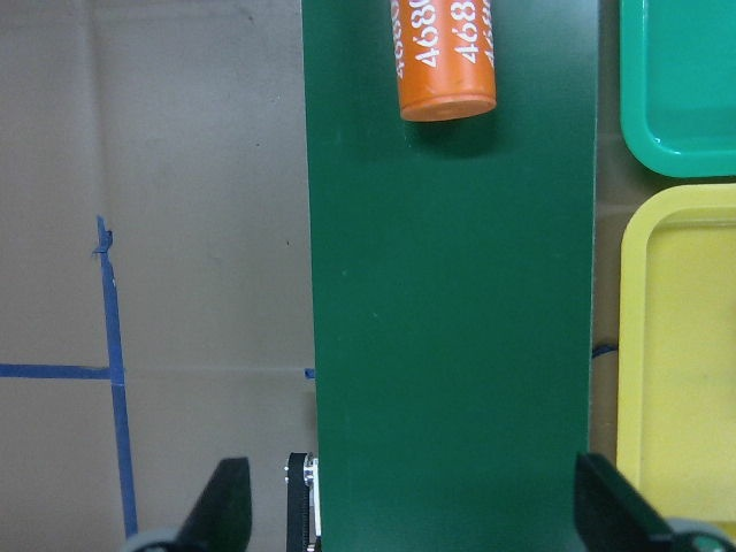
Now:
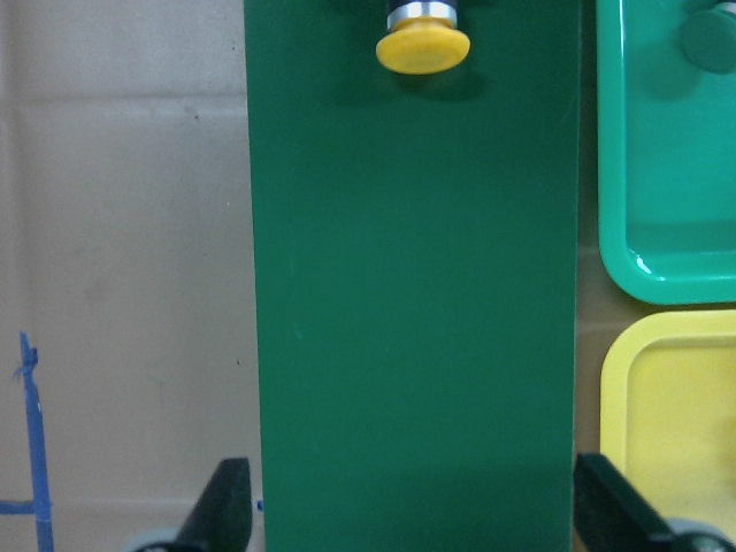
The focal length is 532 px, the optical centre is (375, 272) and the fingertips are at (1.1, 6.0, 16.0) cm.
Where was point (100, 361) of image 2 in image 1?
[166, 242]
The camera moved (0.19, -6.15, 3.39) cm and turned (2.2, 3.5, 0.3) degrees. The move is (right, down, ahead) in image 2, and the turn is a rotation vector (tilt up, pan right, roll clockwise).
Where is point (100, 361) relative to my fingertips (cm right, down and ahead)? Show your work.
Match in image 1: (166, 242)
Lens distortion: small
Corrected for the turn = (166, 242) rotated by (-2.2, -3.5, -0.3) degrees = (128, 263)
Disparity in y = 263 - 361 = -98 px
Pixels from centre = 263 - 272 = -9 px
Depth = (focal length * move down - pixels from centre * move ahead) / disparity = (532 * (-6.15) - (-9) * 3.39) / (-98) = (-3271.8 - (-30.51)) / (-98) = -3241.29 / (-98) = 33.1 cm
Right of the camera = (x - centre x) * depth / focal length = (100 - 375) * 33.1 / 532 = -17.1 cm
Down from the camera = (y - centre y) * depth / focal length = (361 - 272) * 33.1 / 532 = 5.5 cm
From the fingertips = (right, down, depth) - fingertips = (-17.1, 5.5, 33.1) - (1.1, 6.0, 16.0) = (-18.2, -0.5, 17.1) cm
Is that point where the fingertips would close? no
